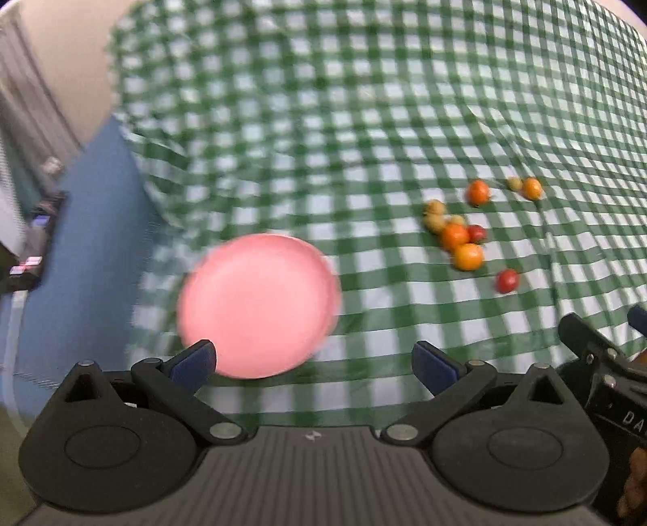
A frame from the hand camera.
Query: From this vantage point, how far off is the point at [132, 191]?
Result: Approx. 366 millimetres.
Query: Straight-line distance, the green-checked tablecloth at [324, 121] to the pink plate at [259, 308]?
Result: Approx. 397 millimetres.
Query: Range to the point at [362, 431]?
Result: Approx. 60 millimetres.
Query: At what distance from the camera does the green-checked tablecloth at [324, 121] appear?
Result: Approx. 545 millimetres.
